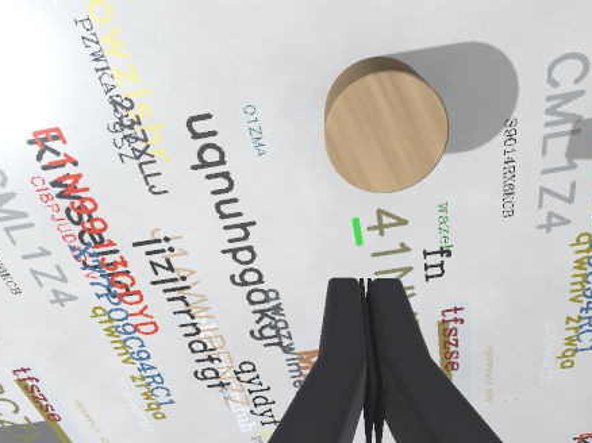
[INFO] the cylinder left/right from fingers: right 10 mm
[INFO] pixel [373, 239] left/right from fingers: right 13 mm
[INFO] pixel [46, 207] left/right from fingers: left 144 mm
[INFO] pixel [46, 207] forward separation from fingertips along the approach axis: 98 mm
